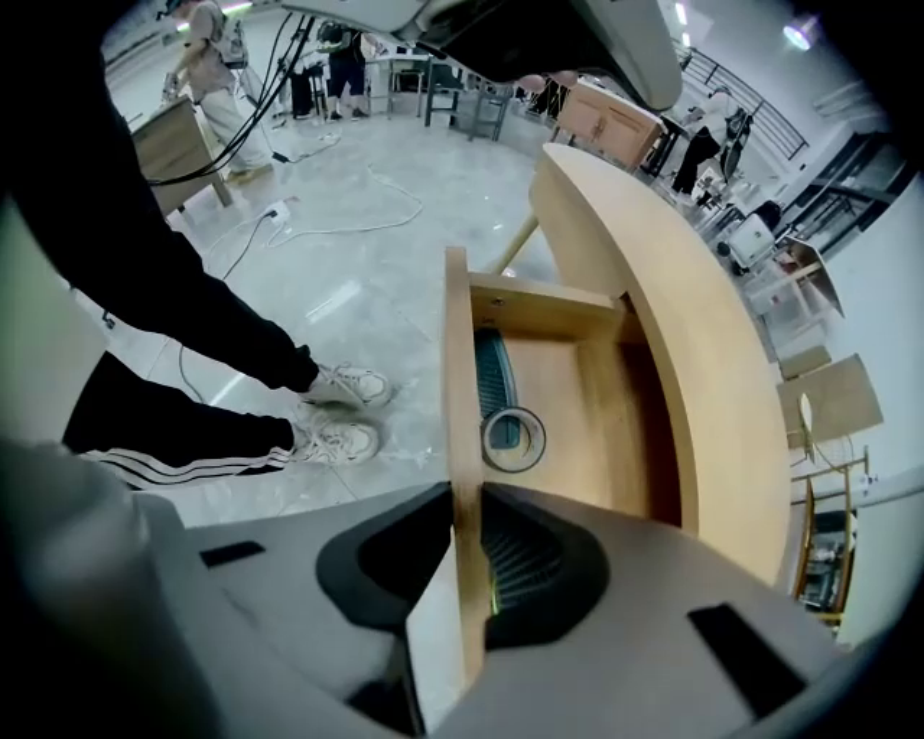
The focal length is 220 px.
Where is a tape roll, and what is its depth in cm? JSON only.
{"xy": [530, 425], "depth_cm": 15.5}
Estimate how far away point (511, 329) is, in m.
0.18
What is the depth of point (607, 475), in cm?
15.9
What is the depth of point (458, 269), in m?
0.14
